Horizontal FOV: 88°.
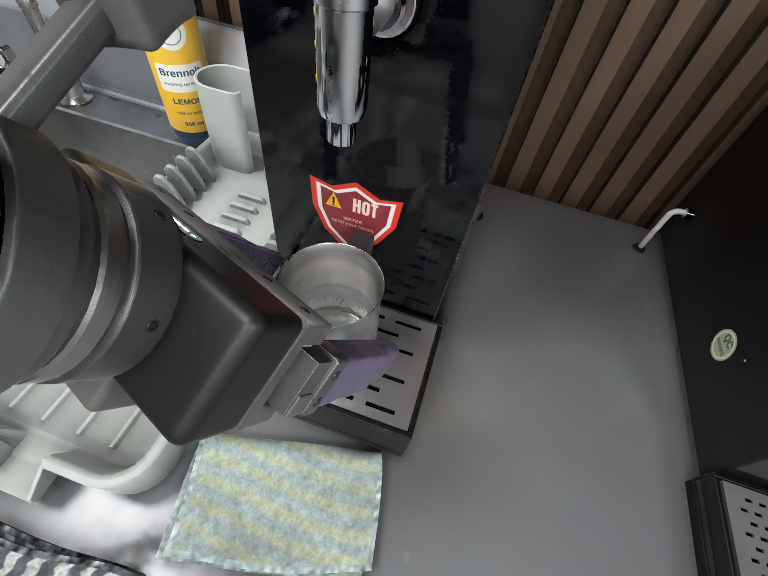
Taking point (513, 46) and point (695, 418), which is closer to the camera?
point (513, 46)

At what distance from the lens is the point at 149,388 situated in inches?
4.65

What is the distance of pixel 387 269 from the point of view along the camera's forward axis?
34.2 centimetres

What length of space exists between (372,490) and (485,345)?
187mm

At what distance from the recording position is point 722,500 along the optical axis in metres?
0.320

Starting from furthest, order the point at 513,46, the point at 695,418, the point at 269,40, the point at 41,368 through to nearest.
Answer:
1. the point at 695,418
2. the point at 269,40
3. the point at 513,46
4. the point at 41,368

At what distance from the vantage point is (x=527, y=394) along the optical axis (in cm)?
39.8

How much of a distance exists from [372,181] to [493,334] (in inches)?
9.41

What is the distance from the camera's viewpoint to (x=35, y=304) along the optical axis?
3.18 inches

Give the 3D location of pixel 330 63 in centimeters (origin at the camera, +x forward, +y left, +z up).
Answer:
(14.8, 2.0, 8.3)

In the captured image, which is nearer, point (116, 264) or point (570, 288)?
point (116, 264)

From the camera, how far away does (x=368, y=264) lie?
279 mm

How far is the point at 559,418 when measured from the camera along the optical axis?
386 millimetres

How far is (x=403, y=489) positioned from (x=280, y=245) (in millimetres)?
236

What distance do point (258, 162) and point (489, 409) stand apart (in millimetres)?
423

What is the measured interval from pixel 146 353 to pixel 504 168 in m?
0.571

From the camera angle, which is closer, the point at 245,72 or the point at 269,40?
the point at 269,40

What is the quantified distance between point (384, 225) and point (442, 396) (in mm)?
182

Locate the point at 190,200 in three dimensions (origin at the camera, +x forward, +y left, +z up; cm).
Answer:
(48.3, 23.3, 10.6)

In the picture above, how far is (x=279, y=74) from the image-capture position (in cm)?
23.9

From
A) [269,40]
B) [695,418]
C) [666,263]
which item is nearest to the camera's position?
[269,40]

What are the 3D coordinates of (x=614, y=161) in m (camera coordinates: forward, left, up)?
(0.536, -0.308, 0.169)

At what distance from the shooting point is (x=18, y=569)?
26.8 centimetres
